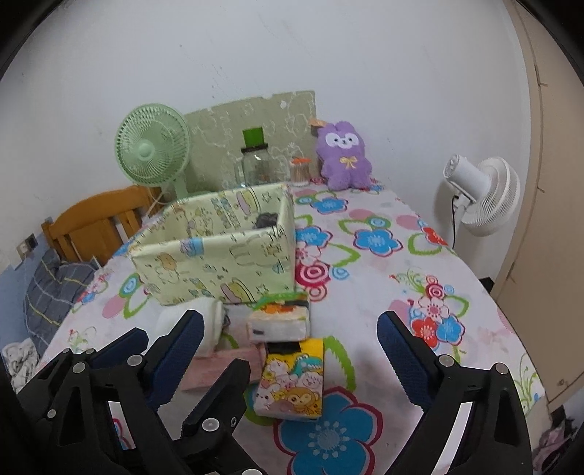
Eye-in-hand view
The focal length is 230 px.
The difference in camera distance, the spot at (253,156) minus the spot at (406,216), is eleven centimetres.
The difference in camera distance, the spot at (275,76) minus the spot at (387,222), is twelve centimetres.
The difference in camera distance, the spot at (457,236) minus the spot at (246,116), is twenty-four centimetres.
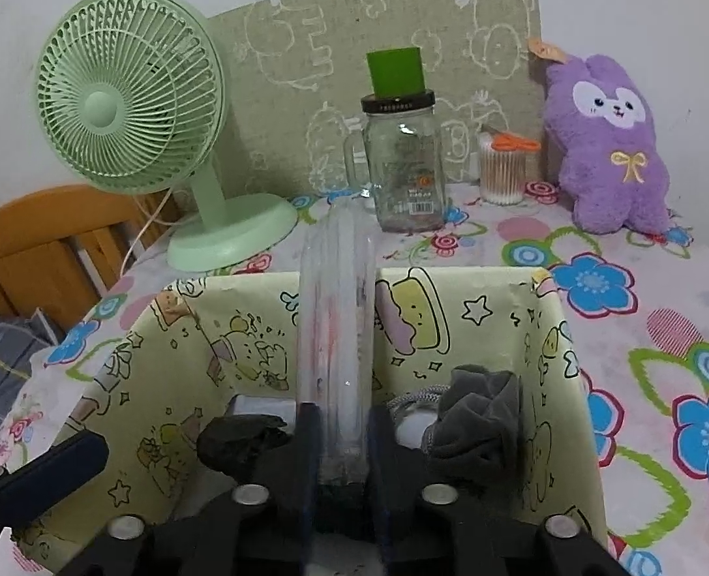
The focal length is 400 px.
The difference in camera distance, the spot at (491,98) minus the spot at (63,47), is nineteen centimetres.
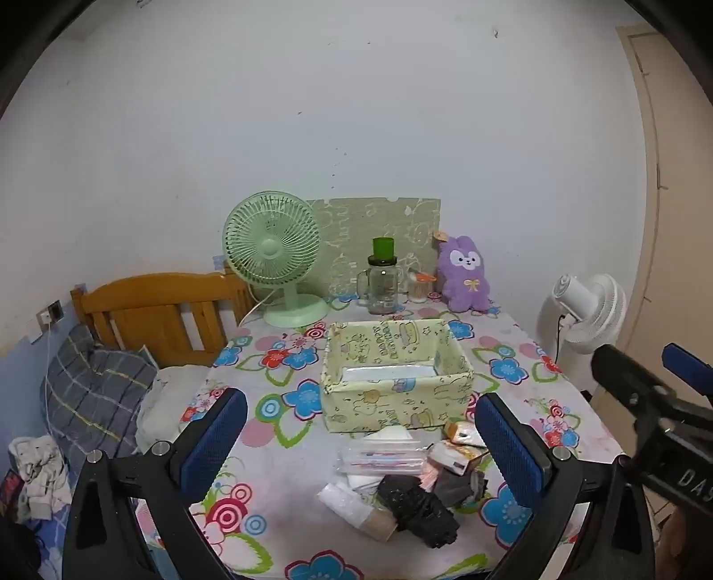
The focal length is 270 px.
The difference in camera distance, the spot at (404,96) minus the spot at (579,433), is twenty-eight centimetres.
